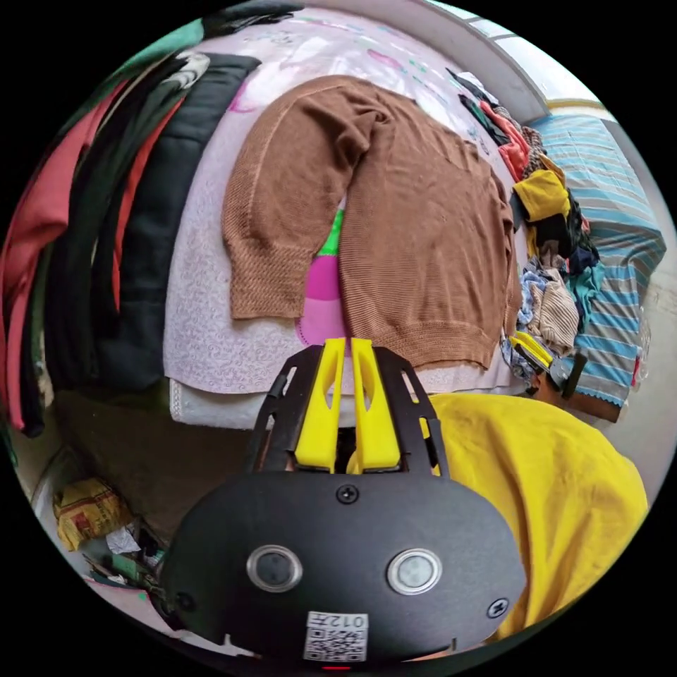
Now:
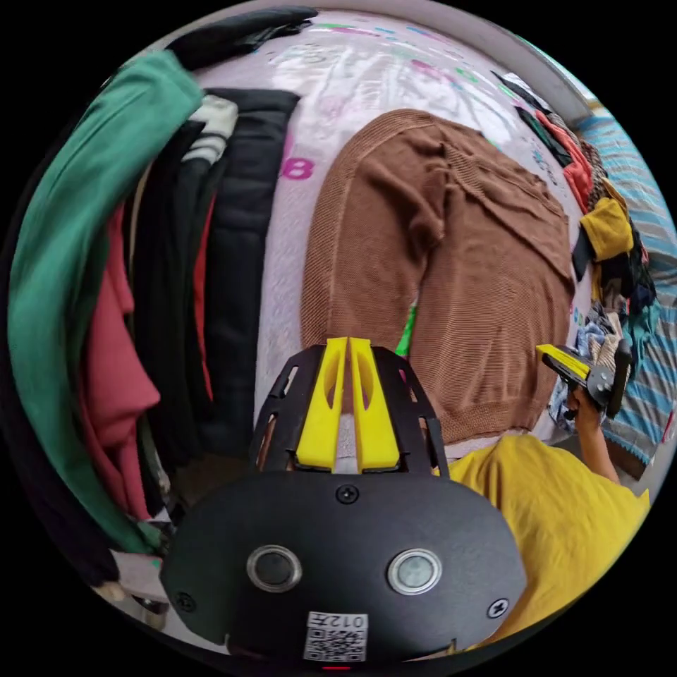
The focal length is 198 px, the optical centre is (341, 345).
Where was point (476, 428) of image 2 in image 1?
[428, 354]
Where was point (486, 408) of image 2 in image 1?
[434, 330]
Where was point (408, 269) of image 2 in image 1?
[335, 175]
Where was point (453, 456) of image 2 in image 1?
hidden
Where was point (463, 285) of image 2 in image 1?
[392, 199]
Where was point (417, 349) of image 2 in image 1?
[348, 247]
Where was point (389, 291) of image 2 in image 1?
[316, 190]
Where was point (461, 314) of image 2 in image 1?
[392, 223]
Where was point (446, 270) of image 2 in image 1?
[373, 182]
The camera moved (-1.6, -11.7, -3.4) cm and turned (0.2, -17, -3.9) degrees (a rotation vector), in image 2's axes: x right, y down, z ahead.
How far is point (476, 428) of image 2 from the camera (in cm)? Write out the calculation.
Match in image 1: (428, 354)
Lens distortion: too large to triangulate
Depth: about 27.4 cm
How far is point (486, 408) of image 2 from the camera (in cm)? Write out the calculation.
Match in image 1: (434, 330)
Lens distortion: too large to triangulate
Depth: about 27.2 cm
